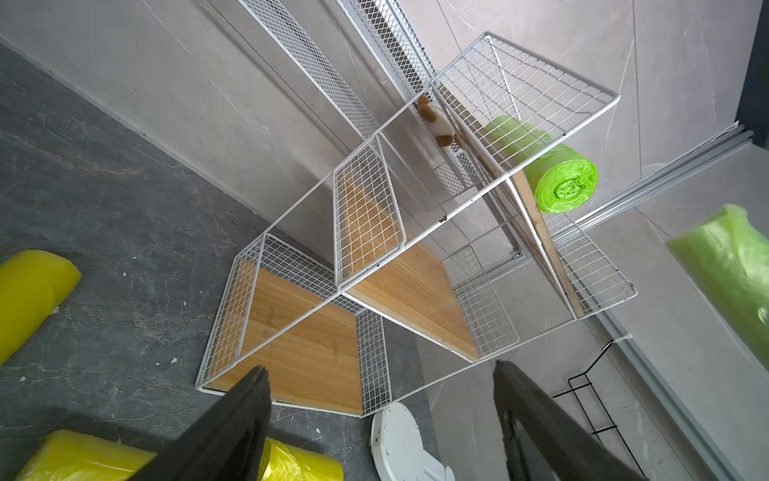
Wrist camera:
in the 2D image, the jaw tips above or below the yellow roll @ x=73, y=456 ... above
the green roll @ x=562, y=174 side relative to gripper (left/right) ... right
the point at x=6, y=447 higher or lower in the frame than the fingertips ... lower
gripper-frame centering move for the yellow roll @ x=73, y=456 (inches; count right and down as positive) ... [-9.2, 5.7]
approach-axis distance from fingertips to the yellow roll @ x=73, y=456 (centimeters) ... 4.7
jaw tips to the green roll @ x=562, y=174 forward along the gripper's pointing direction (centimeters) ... 13.8
